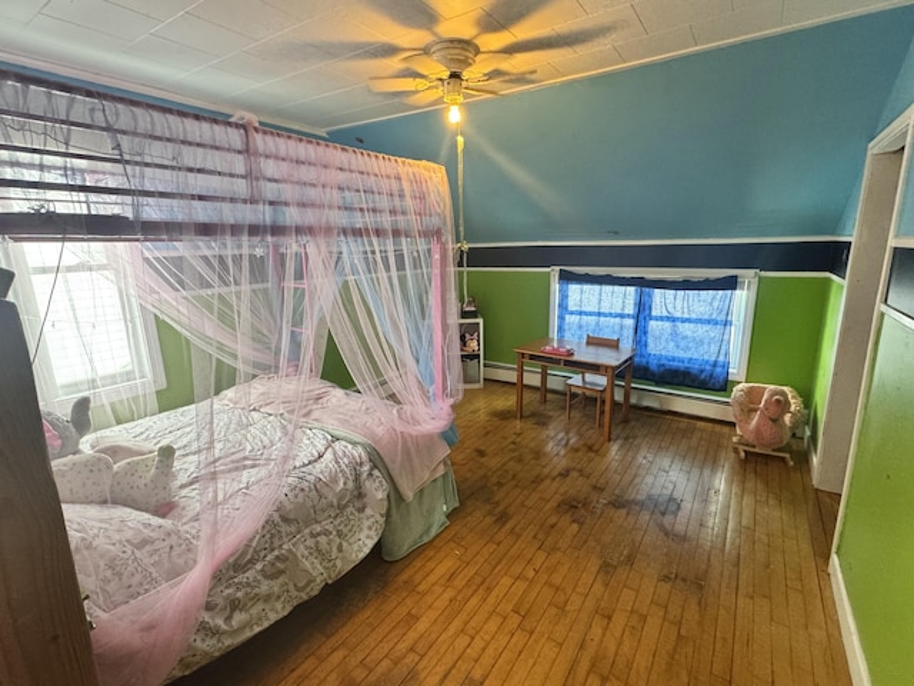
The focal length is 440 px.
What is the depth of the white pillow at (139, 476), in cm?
170.8
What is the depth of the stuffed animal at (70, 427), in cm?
135.0
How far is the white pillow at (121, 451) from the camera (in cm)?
176.5
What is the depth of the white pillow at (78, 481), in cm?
145.5
